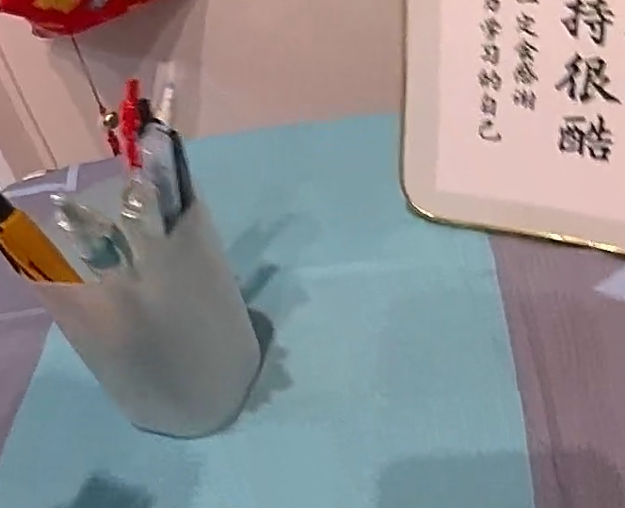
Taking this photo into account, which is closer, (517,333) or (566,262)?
(517,333)

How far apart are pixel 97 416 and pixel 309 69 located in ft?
1.560

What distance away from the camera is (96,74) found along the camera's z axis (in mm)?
657

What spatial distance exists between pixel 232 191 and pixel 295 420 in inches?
7.69

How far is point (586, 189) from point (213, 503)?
23.1 centimetres

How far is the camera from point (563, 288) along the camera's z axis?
26.2 centimetres

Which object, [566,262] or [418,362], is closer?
[418,362]

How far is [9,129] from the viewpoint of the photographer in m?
0.683

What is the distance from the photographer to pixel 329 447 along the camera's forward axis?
0.221m

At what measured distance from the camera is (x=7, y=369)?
0.300m

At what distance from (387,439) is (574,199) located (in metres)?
0.158

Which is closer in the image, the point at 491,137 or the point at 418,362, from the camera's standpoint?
the point at 418,362

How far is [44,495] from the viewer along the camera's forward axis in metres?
0.227

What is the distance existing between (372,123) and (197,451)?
0.920ft

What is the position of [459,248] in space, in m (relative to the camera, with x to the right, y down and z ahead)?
(0.077, -0.005, 0.298)

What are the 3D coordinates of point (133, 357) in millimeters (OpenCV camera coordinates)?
(-67, 37, 206)

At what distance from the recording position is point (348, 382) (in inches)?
9.64

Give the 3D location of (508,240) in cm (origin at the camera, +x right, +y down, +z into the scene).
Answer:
(10.3, -1.0, 29.5)

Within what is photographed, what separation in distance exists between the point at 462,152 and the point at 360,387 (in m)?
0.139

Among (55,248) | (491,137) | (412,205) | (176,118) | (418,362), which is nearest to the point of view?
(55,248)

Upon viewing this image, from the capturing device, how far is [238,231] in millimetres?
350

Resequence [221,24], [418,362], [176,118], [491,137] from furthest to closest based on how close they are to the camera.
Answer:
1. [176,118]
2. [221,24]
3. [491,137]
4. [418,362]

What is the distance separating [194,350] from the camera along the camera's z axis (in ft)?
0.703
